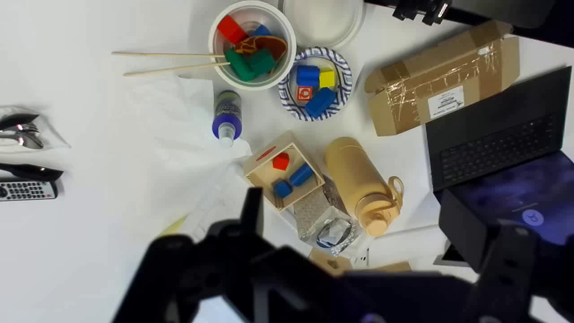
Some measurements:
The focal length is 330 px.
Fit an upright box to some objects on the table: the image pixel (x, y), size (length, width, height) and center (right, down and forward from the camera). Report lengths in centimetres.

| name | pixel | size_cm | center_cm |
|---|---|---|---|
| purple glue bottle | [227, 127] | [4.8, 3.9, 18.4] | [-10.7, -8.6, 60.2] |
| tan water bottle | [366, 196] | [10.5, 8.0, 24.4] | [15.3, 3.3, 66.8] |

